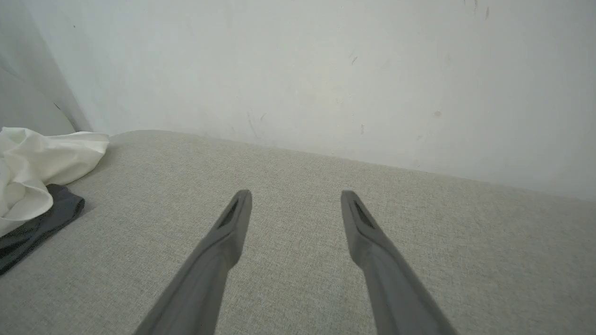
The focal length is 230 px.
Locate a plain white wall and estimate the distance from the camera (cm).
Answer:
(303,69), 44.3 cm

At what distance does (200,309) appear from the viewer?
2.42 inches

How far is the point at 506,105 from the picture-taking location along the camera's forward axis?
1.156 feet

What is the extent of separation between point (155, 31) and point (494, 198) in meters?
0.705

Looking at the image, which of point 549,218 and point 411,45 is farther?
point 411,45

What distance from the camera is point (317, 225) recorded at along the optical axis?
233mm

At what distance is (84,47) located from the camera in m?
0.638

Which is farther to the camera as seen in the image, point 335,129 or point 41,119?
point 41,119

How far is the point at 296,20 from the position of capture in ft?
1.303

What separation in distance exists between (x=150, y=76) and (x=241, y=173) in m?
0.490

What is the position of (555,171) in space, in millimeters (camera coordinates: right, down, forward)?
(437, 8, 376)

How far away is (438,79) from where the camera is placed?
0.367m

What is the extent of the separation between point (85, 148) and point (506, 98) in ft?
2.089

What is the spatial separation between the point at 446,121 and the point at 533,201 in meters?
0.180

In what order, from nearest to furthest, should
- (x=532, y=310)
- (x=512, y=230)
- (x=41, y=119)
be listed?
(x=532, y=310) → (x=512, y=230) → (x=41, y=119)

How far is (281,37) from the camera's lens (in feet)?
1.394

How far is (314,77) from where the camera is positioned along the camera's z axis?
445 millimetres

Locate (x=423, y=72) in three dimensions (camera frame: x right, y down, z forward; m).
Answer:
(0.202, -0.153, 0.370)
